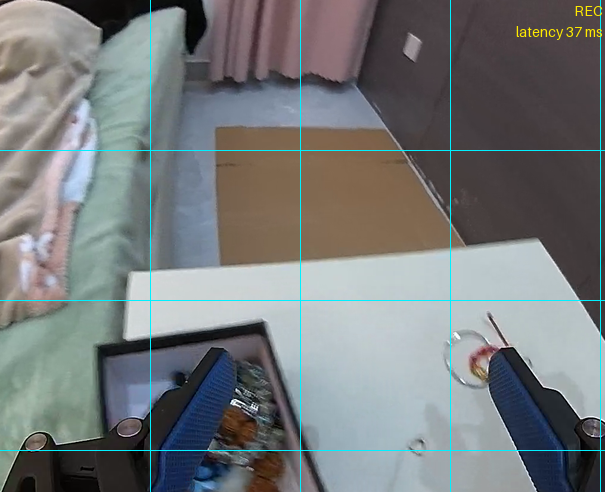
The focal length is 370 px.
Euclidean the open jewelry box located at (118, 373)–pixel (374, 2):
1.669 meters
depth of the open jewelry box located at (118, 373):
0.200 meters
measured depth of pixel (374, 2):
1.339 meters
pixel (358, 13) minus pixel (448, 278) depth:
1.000 meters
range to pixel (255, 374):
0.221 meters
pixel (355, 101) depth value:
1.588 meters
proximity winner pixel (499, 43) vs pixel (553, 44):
pixel (553, 44)
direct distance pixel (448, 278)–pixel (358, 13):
1.432 meters
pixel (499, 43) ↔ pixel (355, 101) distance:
0.865 meters
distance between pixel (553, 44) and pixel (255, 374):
0.897 meters
